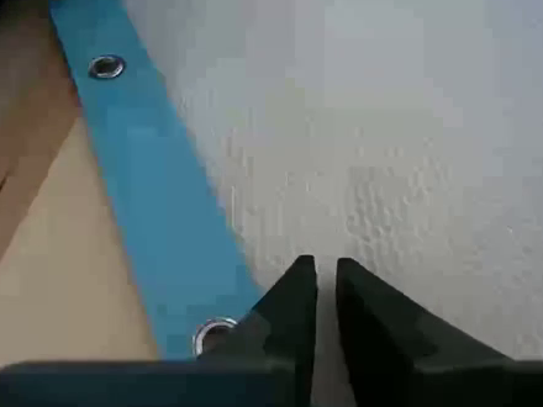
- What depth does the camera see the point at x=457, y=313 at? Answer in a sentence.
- The depth of the point at x=457, y=313 is 99 millimeters.
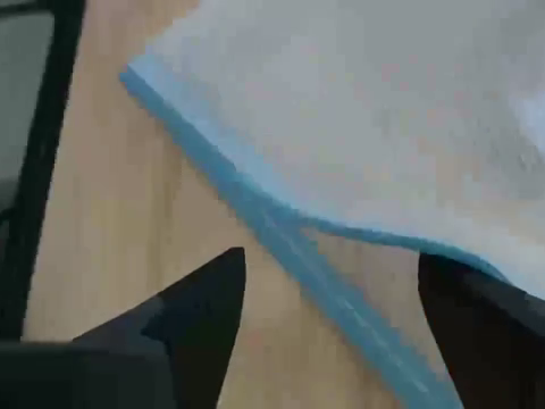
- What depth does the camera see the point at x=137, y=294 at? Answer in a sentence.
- The depth of the point at x=137, y=294 is 193 millimeters.
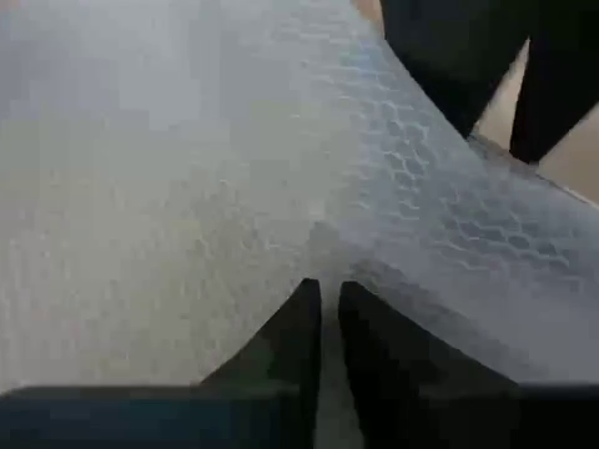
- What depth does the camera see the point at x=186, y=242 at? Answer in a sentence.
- The depth of the point at x=186, y=242 is 112 millimeters.
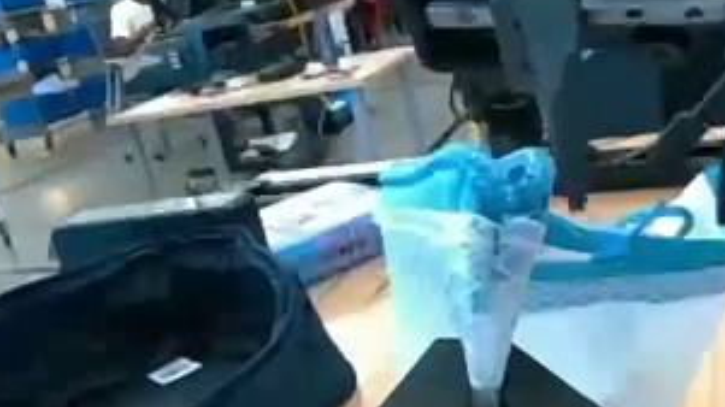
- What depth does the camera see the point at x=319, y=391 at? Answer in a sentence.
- The depth of the point at x=319, y=391 is 472 millimeters.
